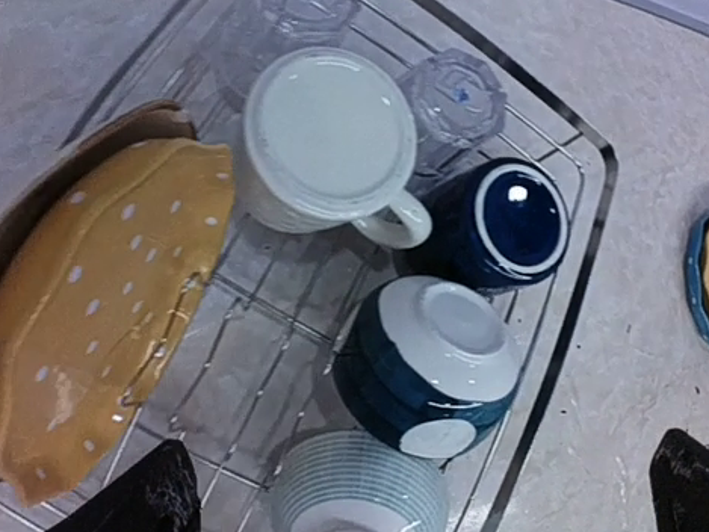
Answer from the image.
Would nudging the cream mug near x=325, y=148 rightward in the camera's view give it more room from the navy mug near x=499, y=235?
no
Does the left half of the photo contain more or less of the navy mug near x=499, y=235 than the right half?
less
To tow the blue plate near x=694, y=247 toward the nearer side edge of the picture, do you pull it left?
no
